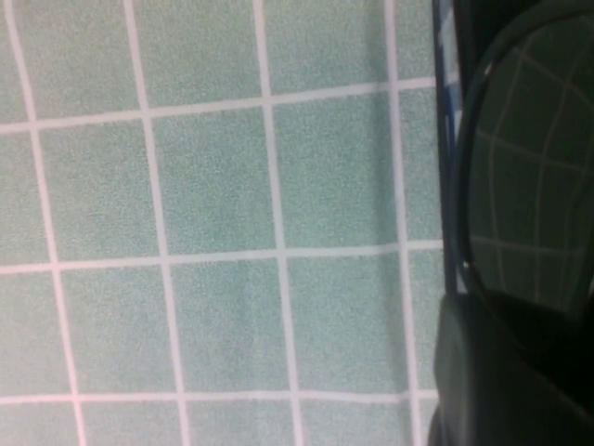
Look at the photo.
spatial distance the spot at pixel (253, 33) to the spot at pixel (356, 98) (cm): 3.6
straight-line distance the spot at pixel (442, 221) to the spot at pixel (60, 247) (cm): 12.5
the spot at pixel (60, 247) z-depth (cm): 19.0
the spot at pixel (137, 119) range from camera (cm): 17.8
